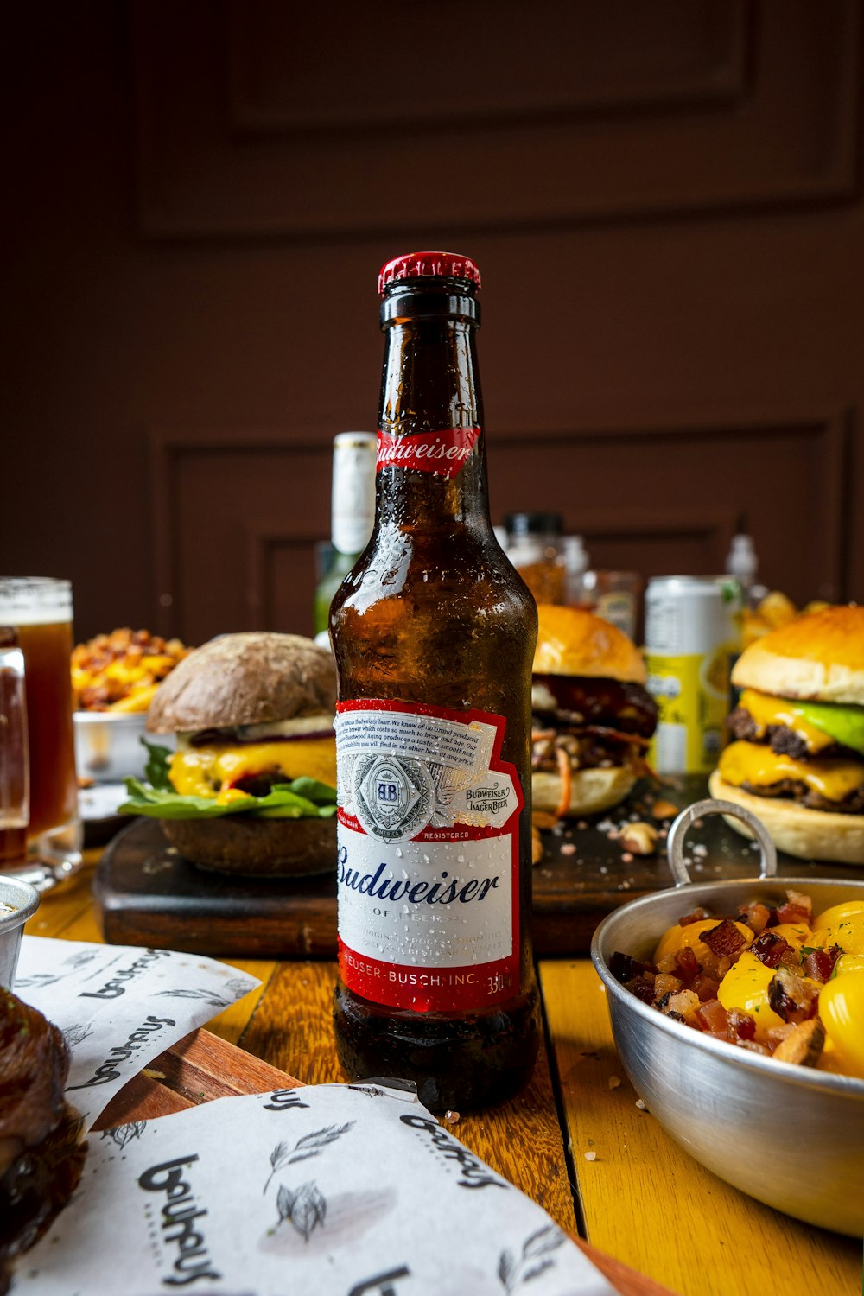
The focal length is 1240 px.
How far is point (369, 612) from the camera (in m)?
0.400
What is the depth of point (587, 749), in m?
0.631
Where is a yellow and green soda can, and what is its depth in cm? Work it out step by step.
Pixel: (689, 666)
Endpoints: (684, 772), (695, 575)
Size in the image = √((695 − 684)² + (772 − 575)²) = 197 px
True size ≈ 11.4 cm
Distance from the camera = focal length × true size / size in the image = 1240 × 11.4 / 197 = 71.8 cm
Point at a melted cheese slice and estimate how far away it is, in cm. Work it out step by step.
Pixel: (250, 762)
Endpoints: (170, 774), (334, 754)
Size in the image = √((334 − 170)² + (774 − 754)²) = 165 px
True size ≈ 7.3 cm
Distance from the camera = focal length × true size / size in the image = 1240 × 7.3 / 165 = 54.9 cm
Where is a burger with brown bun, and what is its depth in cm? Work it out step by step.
Pixel: (245, 757)
Endpoints: (240, 871), (253, 632)
Size in the image = √((253 − 240)² + (871 − 632)²) = 239 px
True size ≈ 10.3 cm
Distance from the camera = focal length × true size / size in the image = 1240 × 10.3 / 239 = 53.4 cm
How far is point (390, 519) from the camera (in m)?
0.406
